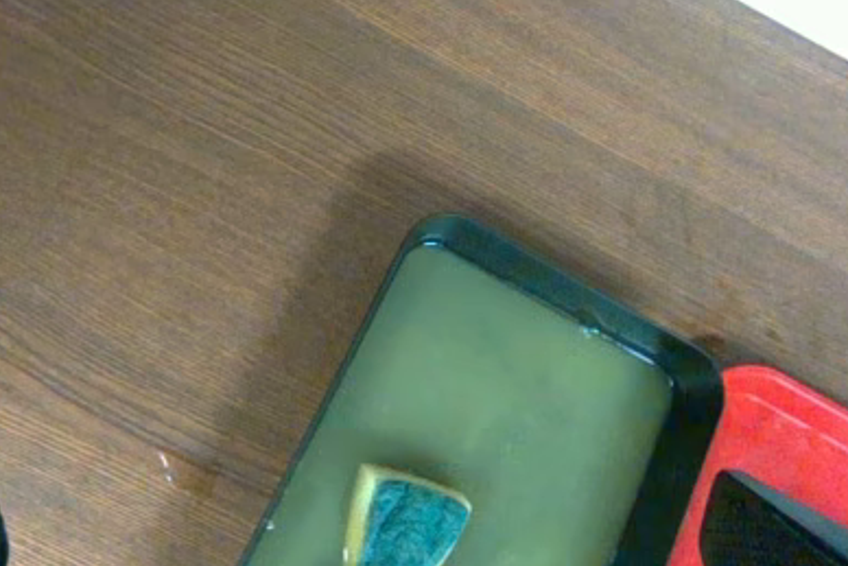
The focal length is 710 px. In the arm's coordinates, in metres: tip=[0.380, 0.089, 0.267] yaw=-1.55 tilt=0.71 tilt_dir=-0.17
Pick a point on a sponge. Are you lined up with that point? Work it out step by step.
Sponge: pixel (407, 521)
Spot straight below the gripper: (267, 456)
Error right in the picture ≈ 0.067 m
Error up in the picture ≈ -0.029 m
Picture right, in the arm's axes = (cos(yaw), sin(yaw)) = (cos(-1.55), sin(-1.55)) = (0.021, -1.000)
Picture up, in the arm's axes = (-sin(yaw), cos(yaw)) = (1.000, 0.021)
Move = error right · picture right + error up · picture up = 0.067 · (0.021, -1.000) + (-0.029) · (1.000, 0.021) = (-0.028, -0.068) m
Target = tip + move = (0.380, 0.089) + (-0.028, -0.068) = (0.352, 0.021) m
Length of the move = √((-0.028)² + (-0.068)²) = 0.074 m
Lined up (within 0.02 m)? 0.074 ≥ 0.02, so no
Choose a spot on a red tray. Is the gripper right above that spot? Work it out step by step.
Red tray: pixel (790, 438)
Spot straight below the gripper: (267, 456)
Error right in the picture ≈ 0.301 m
Error up in the picture ≈ 0.011 m
Picture right, in the arm's axes = (cos(yaw), sin(yaw)) = (cos(-1.55), sin(-1.55)) = (0.021, -1.000)
Picture up, in the arm's axes = (-sin(yaw), cos(yaw)) = (1.000, 0.021)
Move = error right · picture right + error up · picture up = 0.301 · (0.021, -1.000) + 0.011 · (1.000, 0.021) = (0.017, -0.301) m
Target = tip + move = (0.380, 0.089) + (0.017, -0.301) = (0.397, -0.212) m
Length of the move = √(0.017² + (-0.301)²) = 0.301 m
Lined up (within 0.02 m)? 0.301 ≥ 0.02, so no
